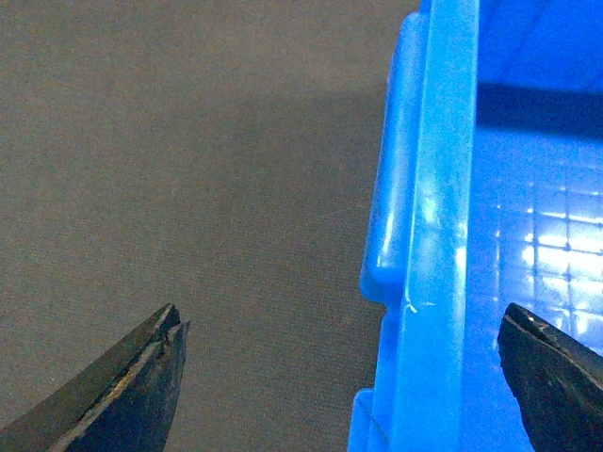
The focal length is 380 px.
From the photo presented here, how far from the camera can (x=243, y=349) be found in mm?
243

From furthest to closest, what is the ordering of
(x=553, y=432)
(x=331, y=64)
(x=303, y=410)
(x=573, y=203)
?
(x=331, y=64), (x=573, y=203), (x=303, y=410), (x=553, y=432)

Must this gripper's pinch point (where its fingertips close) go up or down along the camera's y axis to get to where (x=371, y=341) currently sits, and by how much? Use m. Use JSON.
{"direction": "down", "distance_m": 0.045}

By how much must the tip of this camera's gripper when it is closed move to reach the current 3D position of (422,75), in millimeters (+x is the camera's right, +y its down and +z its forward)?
(23, -68, 9)

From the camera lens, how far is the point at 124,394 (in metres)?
0.073

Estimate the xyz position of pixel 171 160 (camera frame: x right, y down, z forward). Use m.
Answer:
(-0.108, -0.058, 0.295)

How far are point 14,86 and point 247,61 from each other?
0.205 metres

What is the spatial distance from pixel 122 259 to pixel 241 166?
109 mm

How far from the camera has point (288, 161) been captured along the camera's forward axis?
0.951ft

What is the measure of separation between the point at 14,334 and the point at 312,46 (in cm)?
31.6

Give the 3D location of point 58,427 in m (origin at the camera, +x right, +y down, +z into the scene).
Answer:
(-0.044, 0.034, 0.067)

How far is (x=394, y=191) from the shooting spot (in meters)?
0.097

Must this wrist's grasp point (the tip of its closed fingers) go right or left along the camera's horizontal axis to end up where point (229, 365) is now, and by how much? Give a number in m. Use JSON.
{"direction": "left", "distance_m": 0.060}

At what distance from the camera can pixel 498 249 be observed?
9.95 inches

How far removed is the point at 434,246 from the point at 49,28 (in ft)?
1.404

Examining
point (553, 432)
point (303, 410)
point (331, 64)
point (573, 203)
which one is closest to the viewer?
point (553, 432)

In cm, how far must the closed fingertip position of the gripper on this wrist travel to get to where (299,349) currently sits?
15.1

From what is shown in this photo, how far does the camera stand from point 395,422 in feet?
0.256

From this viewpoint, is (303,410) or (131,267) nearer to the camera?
(303,410)

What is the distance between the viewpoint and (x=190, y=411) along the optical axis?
0.232m

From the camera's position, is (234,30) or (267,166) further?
(234,30)

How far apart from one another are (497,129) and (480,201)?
65 mm

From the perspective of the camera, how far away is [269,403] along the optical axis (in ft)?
0.761

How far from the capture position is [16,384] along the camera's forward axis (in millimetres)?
240

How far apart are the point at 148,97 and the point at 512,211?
0.983ft

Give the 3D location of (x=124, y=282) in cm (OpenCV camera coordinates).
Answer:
(-12.8, 3.4, 26.2)

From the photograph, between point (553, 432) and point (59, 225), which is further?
point (59, 225)
